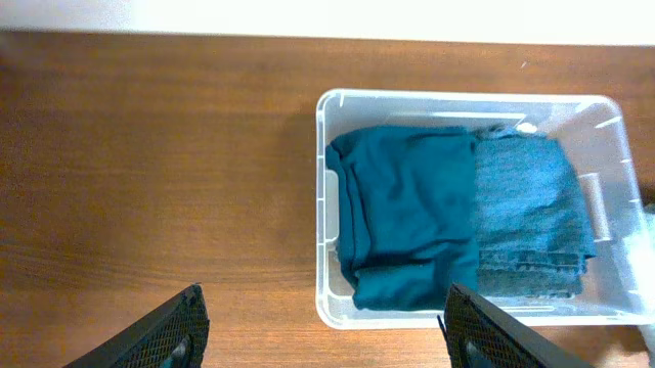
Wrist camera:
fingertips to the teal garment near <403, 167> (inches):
14.0
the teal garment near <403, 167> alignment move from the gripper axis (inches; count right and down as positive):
3.8, 3.8
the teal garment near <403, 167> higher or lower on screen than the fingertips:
higher
